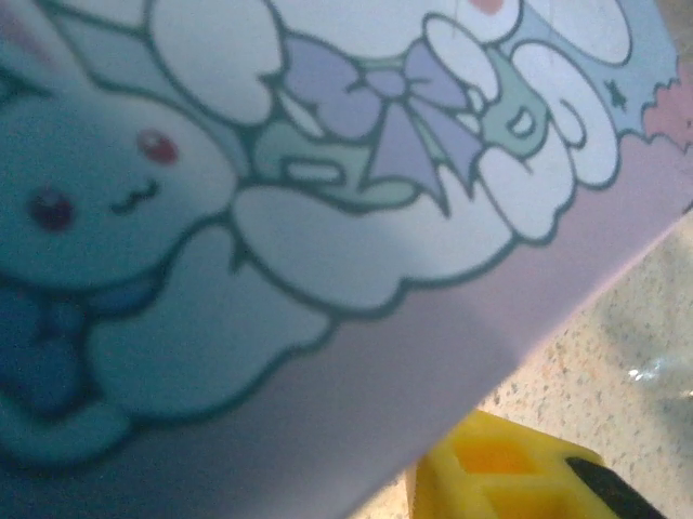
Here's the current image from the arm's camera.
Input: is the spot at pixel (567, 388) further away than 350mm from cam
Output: no
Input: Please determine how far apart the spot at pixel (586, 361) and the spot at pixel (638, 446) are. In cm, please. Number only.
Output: 4.5
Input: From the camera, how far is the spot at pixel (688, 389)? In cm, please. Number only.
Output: 21.2
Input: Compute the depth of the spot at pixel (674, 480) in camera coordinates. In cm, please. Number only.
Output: 18.3
